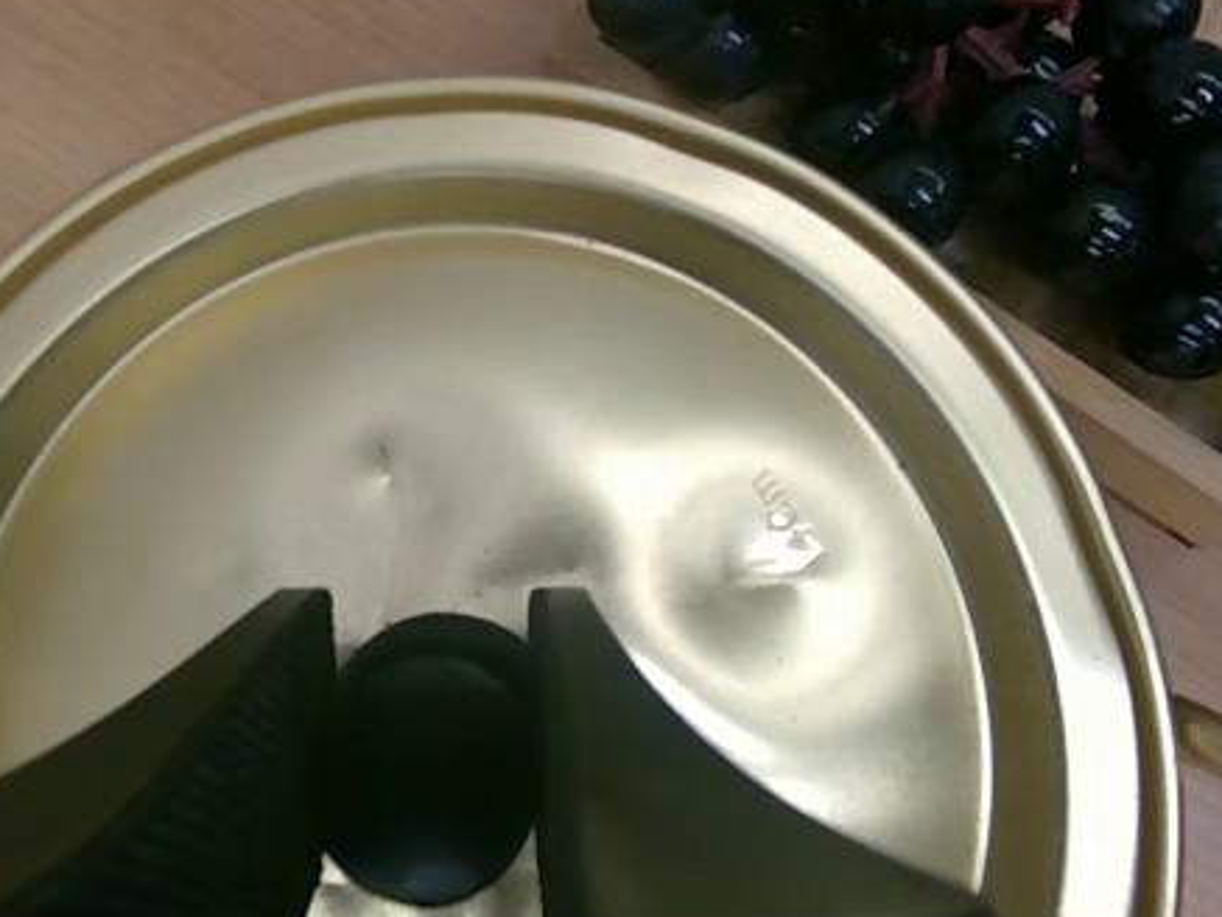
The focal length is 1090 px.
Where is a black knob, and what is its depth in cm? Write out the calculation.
Pixel: (432, 770)
Opposite edges: (429, 616), (429, 907)
Apparent span = 907 - 616 = 291 px
Physical span ≈ 3.0 cm
Distance = focal length * physical span / apparent span = 1090 * 3.0 / 291 = 11.2 cm
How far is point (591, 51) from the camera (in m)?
0.209
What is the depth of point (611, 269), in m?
0.147
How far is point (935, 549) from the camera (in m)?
0.139
